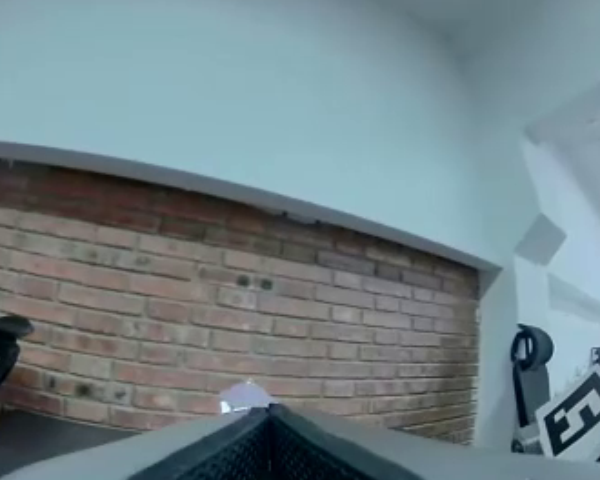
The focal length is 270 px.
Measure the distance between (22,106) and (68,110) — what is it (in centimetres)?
14.3

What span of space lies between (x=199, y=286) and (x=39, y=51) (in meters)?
0.90

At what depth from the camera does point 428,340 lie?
98.6cm

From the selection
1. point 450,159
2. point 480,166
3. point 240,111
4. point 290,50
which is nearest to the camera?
point 240,111

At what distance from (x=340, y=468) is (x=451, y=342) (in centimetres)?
121.6

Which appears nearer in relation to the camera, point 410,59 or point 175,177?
point 175,177

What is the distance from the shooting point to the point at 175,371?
23.48 inches

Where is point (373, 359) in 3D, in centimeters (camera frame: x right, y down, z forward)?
(25.3, 38.9, 85.8)

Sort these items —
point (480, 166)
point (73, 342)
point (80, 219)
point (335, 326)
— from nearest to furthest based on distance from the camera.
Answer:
point (73, 342) < point (80, 219) < point (335, 326) < point (480, 166)

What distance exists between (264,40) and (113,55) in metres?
0.52

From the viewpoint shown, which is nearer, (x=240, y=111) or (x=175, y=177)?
(x=175, y=177)

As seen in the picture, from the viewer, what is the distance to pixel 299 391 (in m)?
0.72

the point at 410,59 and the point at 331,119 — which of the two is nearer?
the point at 331,119

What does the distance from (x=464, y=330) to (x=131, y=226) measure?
4.356 ft

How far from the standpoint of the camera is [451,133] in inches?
48.96

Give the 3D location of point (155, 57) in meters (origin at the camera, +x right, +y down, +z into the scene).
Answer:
(-0.414, -0.571, 0.693)

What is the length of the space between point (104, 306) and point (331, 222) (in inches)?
27.11

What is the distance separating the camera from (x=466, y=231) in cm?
106.7

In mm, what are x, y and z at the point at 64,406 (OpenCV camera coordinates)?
(-566, 400, 445)

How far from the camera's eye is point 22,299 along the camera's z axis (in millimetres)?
472

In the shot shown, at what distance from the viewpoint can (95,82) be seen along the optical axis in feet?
1.95

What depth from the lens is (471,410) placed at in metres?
1.01

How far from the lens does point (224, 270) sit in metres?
0.73
